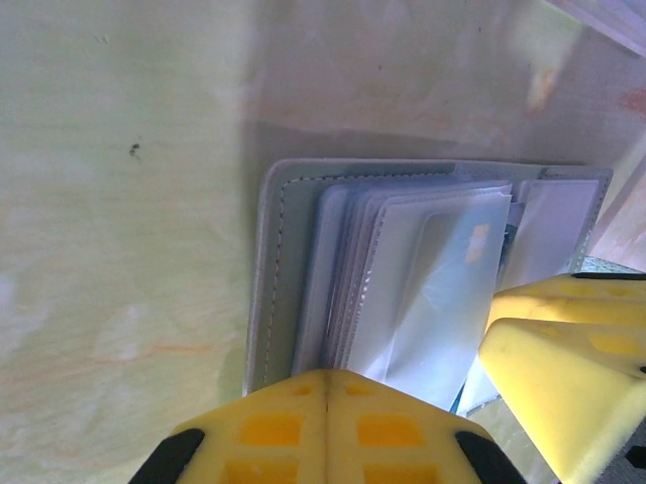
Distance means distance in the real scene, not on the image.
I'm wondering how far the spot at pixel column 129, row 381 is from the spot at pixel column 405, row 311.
Best guess: 6.1 centimeters.
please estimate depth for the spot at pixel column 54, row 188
I'd say 5.7 centimeters.
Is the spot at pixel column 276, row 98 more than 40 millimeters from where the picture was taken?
yes
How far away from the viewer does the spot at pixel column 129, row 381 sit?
Around 7.6 centimeters.
